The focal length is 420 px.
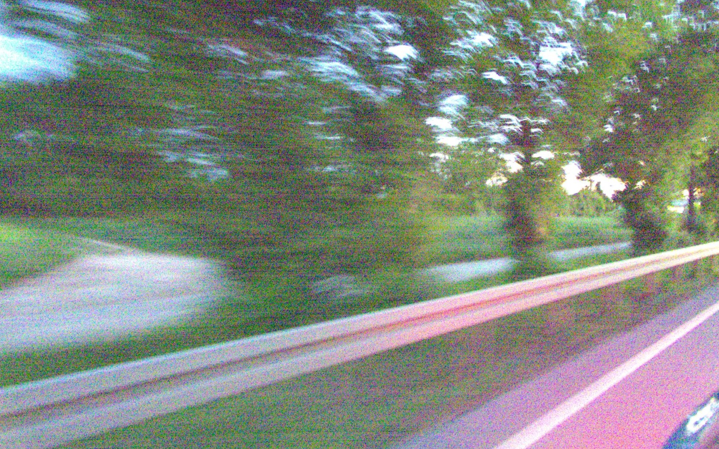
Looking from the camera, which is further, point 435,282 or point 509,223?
point 435,282

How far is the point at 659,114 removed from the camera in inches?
581

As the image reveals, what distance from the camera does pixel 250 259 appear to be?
5673 millimetres

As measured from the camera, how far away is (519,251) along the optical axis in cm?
1162

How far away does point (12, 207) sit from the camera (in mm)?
30207

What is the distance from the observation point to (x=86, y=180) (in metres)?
5.00

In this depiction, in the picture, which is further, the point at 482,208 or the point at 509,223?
the point at 482,208

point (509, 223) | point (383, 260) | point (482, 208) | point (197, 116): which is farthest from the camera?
point (482, 208)

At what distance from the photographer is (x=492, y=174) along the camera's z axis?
9547mm

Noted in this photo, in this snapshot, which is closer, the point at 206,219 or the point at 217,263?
the point at 206,219

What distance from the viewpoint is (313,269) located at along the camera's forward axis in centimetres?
661

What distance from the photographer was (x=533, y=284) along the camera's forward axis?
10257mm

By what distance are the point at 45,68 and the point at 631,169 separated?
17.0 m

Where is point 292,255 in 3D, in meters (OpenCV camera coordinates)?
(-0.95, 0.42, 5.96)

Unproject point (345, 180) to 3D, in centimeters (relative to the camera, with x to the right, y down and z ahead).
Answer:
(-21, -64, 633)

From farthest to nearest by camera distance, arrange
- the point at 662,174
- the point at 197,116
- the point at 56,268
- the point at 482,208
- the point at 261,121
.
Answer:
the point at 482,208
the point at 662,174
the point at 56,268
the point at 261,121
the point at 197,116

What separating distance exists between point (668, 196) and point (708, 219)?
25.0ft

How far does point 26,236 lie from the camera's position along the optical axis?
4.84m

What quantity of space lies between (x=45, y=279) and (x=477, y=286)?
502 inches

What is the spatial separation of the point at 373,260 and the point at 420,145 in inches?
93.1

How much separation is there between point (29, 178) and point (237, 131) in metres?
2.23

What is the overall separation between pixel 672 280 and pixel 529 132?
4791 millimetres

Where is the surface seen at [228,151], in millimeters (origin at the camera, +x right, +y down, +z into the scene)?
(-1765, -953, 5630)
